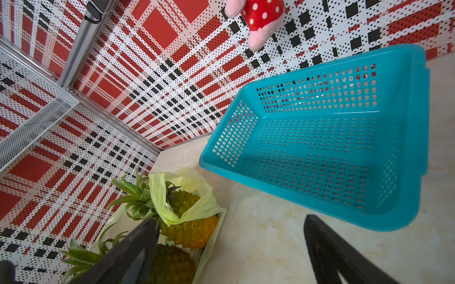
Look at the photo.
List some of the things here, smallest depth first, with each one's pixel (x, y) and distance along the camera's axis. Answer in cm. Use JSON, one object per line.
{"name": "pineapple", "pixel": [82, 259], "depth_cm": 23.2}
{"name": "pink plush toy", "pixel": [263, 18], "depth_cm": 26.1}
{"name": "pineapple", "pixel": [171, 264], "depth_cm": 29.9}
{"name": "teal plastic basket", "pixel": [346, 139], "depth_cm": 31.2}
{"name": "pineapple", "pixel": [194, 234], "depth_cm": 31.9}

